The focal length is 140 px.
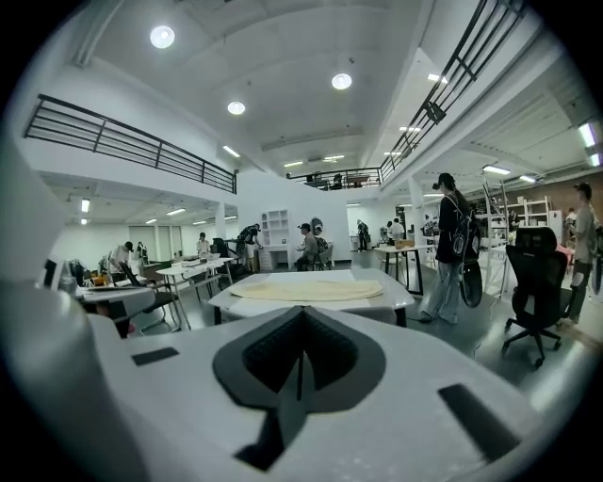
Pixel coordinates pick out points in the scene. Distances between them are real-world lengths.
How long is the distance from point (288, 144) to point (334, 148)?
2585mm

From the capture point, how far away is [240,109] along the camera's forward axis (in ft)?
10.80

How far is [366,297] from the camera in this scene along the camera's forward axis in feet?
2.19

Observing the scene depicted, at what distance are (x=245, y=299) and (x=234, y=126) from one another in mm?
6850

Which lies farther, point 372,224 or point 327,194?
point 372,224

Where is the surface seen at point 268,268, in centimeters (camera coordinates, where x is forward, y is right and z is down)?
(442.5, -113.0, 107.0)

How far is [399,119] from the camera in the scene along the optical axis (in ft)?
13.84

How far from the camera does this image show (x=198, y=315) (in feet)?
5.64

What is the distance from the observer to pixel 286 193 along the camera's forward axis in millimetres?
4734

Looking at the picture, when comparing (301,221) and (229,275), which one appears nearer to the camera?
(229,275)

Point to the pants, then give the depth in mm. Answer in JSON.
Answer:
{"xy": [307, 290], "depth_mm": 846}

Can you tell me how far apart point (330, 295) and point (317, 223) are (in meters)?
3.94

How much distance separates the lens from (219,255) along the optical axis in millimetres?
2481

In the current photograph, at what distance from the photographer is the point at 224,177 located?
4847mm

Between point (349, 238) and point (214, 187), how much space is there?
186.22 inches

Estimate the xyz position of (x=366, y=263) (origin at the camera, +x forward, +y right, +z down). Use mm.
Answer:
(4164, 1947, 860)

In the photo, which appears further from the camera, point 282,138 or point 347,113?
point 282,138

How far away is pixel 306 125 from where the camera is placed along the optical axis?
553.9cm
